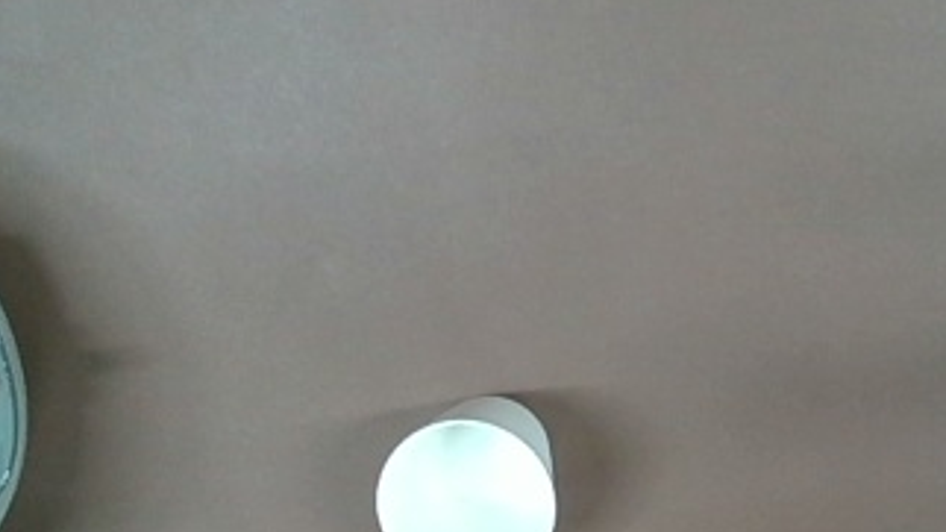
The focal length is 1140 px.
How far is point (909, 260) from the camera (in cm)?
53.4
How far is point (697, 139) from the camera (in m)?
0.523
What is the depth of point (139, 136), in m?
0.531
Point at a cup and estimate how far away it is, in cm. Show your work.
Location: (465, 489)
Edges: (376, 503), (555, 486)
Size in pixels = √((555 - 376)² + (503 - 486)²) = 180 px
Actual size ≈ 7.7 cm
Distance = focal length × actual size / size in pixels = 1140 × 7.7 / 180 = 48.8 cm
